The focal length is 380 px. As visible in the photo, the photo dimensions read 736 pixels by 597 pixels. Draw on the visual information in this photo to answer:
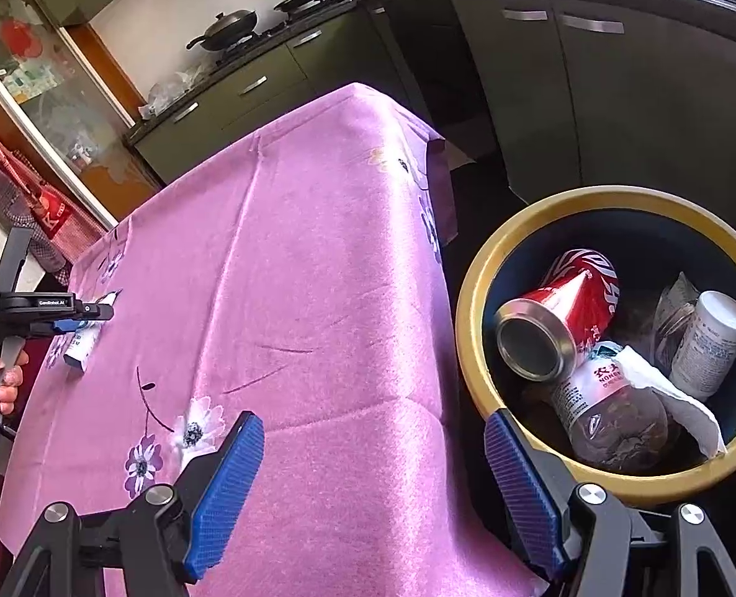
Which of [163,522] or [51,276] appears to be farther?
[51,276]

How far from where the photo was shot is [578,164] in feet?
2.283

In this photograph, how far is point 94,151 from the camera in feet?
4.066

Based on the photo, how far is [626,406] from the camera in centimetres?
17.7

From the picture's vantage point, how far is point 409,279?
0.735 ft

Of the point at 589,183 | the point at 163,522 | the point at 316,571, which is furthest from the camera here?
the point at 589,183

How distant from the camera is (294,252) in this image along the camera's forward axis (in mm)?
281

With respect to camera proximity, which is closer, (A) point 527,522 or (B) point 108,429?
(A) point 527,522

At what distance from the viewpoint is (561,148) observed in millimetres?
728

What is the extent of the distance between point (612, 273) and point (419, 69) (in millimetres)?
1371

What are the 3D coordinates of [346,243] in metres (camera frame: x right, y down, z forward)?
(-0.015, -0.037, 0.260)

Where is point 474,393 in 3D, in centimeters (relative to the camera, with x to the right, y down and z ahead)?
(5.9, 5.2, 20.0)

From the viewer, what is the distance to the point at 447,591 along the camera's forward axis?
0.132 m

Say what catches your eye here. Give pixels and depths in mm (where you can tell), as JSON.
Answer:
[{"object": "white jar", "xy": [707, 341]}, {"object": "packet", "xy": [77, 348], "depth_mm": 343}, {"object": "yellow-rimmed trash bin", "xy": [503, 260], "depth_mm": 265}, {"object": "red can", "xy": [565, 310], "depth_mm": 214}, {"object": "plastic bottle", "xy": [609, 410], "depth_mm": 182}]

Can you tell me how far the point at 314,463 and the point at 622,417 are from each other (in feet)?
0.567

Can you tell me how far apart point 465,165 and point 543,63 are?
811 millimetres

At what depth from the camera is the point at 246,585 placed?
135mm

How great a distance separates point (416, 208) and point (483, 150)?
1101 mm
